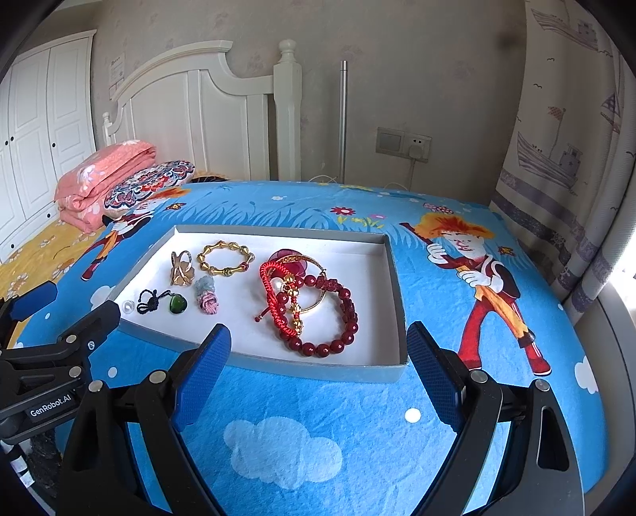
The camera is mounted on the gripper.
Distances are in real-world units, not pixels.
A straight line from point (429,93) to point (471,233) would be 50.4 cm long.
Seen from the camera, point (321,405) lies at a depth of 15.8 cm.
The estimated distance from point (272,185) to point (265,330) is 35.5 cm.
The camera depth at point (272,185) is 48.4 cm.
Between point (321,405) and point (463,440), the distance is 13.4 cm.
